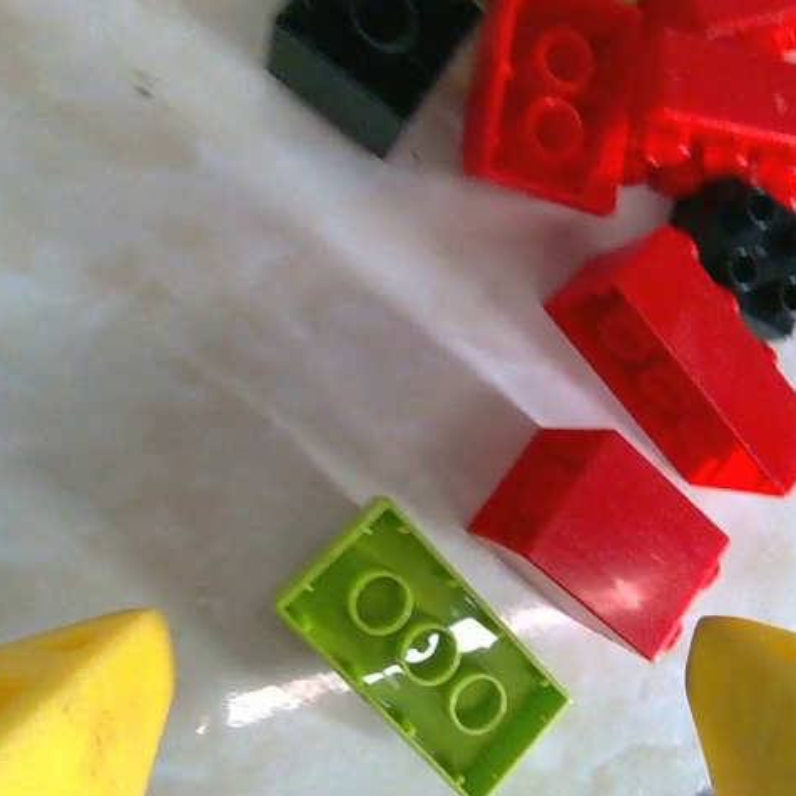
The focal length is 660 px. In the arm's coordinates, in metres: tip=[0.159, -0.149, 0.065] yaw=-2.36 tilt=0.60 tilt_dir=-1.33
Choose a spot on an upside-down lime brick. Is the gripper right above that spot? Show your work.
Upside-down lime brick: pixel (420, 648)
Where the gripper would land: (358, 582)
Error right in the image ≈ 0.015 m
Error up in the image ≈ -0.015 m
Image right, in the arm's axes = (cos(yaw), sin(yaw)) = (cos(-2.36), sin(-2.36)) = (-0.710, -0.704)
Image up, in the arm's axes = (-sin(yaw), cos(yaw)) = (0.704, -0.710)
Move = error right · image right + error up · image up = 0.015 · (-0.710, -0.704) + (-0.015) · (0.704, -0.710) = (-0.021, 0.000) m
New position = tip + move = (0.159, -0.149) + (-0.021, 0.000) = (0.138, -0.149) m
Distance to move = √((-0.021)² + 0.000²) = 0.021 m
Lined up (within 0.02 m)? 0.021 ≥ 0.02, so no
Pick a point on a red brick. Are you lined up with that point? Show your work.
Red brick: pixel (597, 539)
Where the gripper would land: (358, 582)
Error right in the image ≈ 0.044 m
Error up in the image ≈ 0.010 m
Image right, in the arm's axes = (cos(yaw), sin(yaw)) = (cos(-2.36), sin(-2.36)) = (-0.710, -0.704)
Image up, in the arm's axes = (-sin(yaw), cos(yaw)) = (0.704, -0.710)
Move = error right · image right + error up · image up = 0.044 · (-0.710, -0.704) + 0.010 · (0.704, -0.710) = (-0.024, -0.038) m
New position = tip + move = (0.159, -0.149) + (-0.024, -0.038) = (0.135, -0.187) m
Distance to move = √((-0.024)² + (-0.038)²) = 0.045 m
Lined up (within 0.02 m)? 0.045 ≥ 0.02, so no
